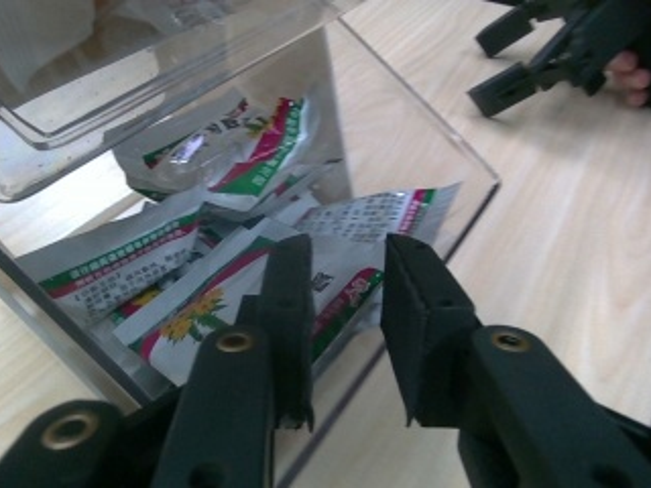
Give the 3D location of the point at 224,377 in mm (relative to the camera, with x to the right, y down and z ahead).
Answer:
(-14, 19, 62)

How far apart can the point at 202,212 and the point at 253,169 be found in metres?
0.025

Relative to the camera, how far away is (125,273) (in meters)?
0.140

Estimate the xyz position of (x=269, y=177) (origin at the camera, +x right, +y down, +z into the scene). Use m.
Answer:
(-0.020, -0.024, 0.160)

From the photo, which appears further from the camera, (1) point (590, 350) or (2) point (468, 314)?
(1) point (590, 350)

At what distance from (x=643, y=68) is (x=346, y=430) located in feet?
1.019

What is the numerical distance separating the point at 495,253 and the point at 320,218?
0.368 ft

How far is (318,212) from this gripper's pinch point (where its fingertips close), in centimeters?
6.6

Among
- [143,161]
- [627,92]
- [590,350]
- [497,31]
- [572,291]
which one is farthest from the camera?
[497,31]

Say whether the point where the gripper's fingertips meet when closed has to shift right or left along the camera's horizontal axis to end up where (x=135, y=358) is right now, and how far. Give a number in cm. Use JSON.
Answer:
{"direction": "left", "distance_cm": 6.0}

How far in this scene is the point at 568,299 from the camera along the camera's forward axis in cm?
21.6

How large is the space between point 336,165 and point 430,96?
0.192 meters

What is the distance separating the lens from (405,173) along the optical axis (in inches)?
11.49

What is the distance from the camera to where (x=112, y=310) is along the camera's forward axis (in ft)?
0.487

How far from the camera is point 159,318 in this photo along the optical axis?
0.446 ft

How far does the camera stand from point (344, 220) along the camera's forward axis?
16.6 cm

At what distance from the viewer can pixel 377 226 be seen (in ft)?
0.523

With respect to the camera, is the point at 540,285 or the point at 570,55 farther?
the point at 570,55

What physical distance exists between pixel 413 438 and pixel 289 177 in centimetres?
11.2

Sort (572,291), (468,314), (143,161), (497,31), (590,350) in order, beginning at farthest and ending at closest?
1. (497,31)
2. (572,291)
3. (590,350)
4. (143,161)
5. (468,314)

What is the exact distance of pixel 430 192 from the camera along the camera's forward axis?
167 mm

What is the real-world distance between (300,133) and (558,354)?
0.482 feet

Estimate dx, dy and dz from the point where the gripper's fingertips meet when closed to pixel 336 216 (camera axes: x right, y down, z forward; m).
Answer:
(0.000, -0.018, 0.055)

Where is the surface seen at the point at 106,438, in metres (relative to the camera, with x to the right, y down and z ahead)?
(-0.027, 0.024, 0.053)

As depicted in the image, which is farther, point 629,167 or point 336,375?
point 629,167

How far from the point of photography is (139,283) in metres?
0.147

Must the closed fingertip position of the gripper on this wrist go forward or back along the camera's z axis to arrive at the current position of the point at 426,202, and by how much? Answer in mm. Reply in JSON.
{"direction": "forward", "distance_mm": 49}
